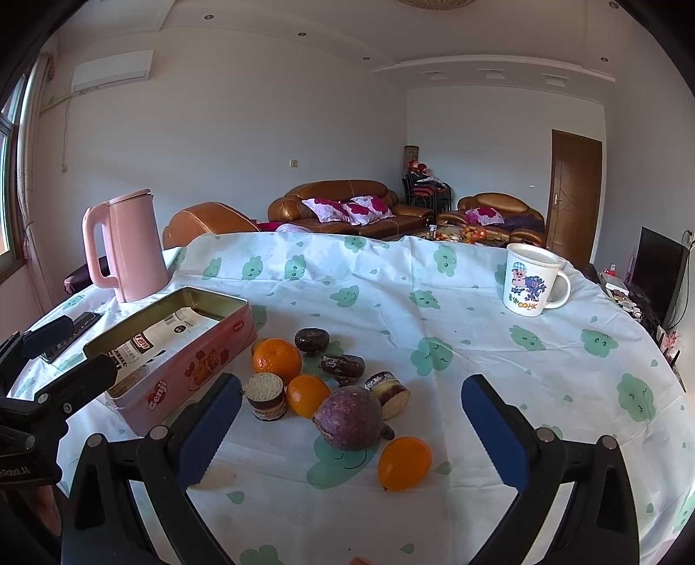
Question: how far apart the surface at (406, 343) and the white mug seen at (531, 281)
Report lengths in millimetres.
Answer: ~221 mm

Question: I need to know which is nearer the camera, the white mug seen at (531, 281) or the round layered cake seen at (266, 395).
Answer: the round layered cake

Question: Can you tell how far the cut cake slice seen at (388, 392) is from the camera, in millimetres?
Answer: ~202 mm

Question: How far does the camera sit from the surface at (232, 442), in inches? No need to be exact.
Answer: ~7 in

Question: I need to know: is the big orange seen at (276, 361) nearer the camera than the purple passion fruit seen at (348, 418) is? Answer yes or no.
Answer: no

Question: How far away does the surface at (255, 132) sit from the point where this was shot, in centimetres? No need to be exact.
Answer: ~230 cm

